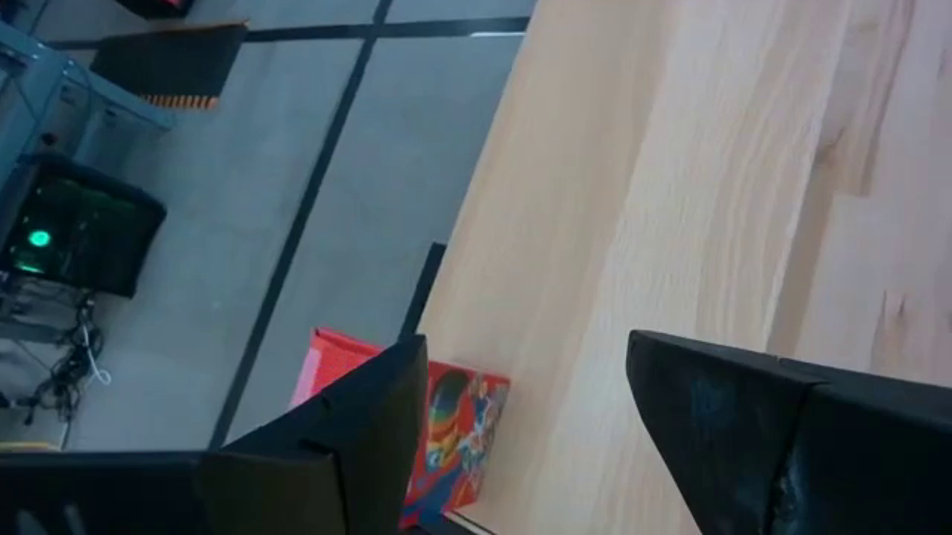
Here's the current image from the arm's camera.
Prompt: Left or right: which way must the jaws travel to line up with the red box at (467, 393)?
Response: The lateral correction needed for the red box is to the left.

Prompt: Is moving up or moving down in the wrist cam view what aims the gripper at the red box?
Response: To point right at the red box, the image-frame shift for the gripper is down.

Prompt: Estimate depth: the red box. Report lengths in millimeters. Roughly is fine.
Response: The distance from the camera to the red box comes out to 239mm.

